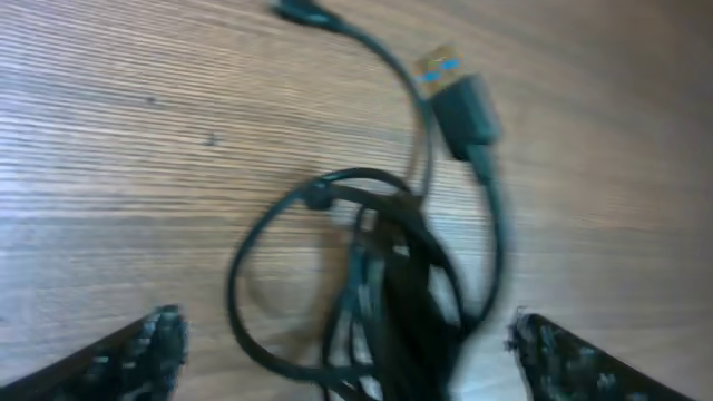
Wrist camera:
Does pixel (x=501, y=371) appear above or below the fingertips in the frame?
below
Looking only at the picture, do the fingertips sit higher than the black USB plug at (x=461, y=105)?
no
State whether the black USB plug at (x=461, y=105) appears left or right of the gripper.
right
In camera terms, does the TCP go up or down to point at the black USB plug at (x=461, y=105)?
up
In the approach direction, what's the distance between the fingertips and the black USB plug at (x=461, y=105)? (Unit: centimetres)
3.1
